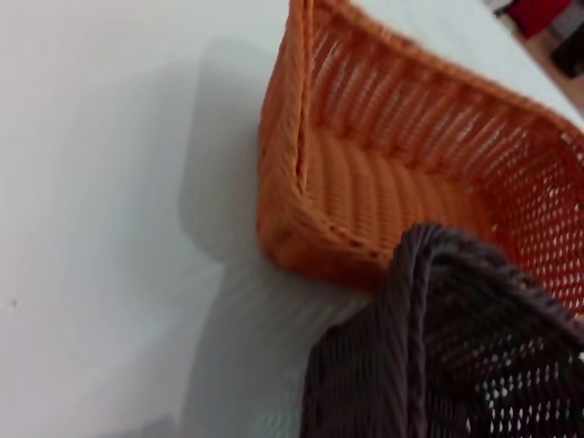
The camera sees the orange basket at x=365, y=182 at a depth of 46.0 cm.
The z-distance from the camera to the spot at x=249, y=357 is 33.4 cm.
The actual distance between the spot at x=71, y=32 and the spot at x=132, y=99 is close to 6.6 cm.
